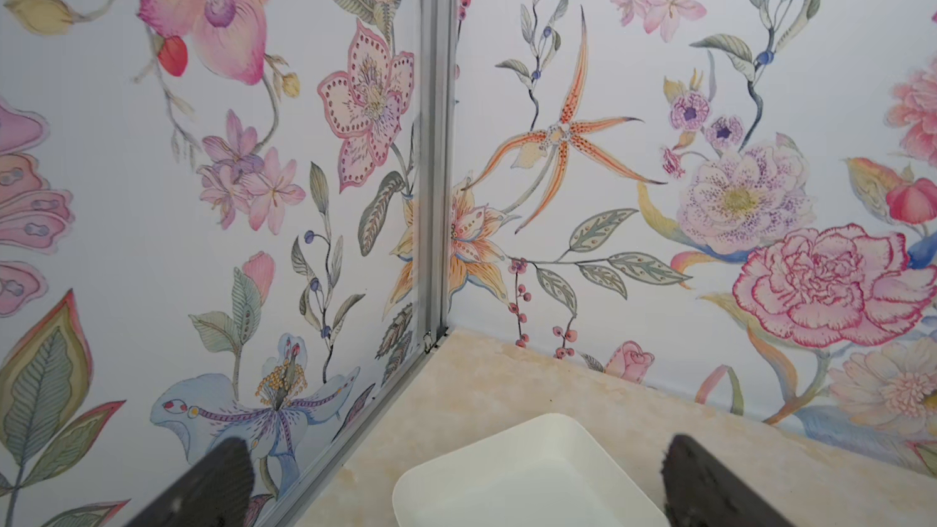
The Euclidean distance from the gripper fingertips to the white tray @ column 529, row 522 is 12.9 in.
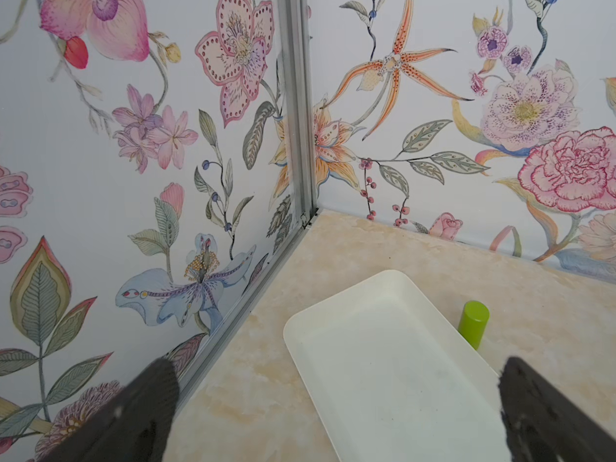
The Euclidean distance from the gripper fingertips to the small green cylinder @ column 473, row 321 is 13.9 in.
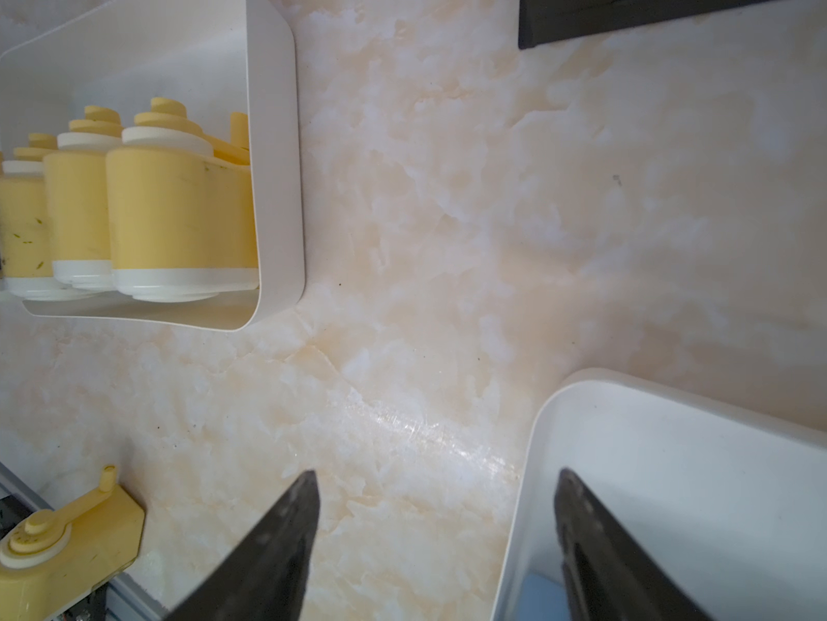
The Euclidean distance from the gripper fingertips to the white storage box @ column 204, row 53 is 12.0 in.
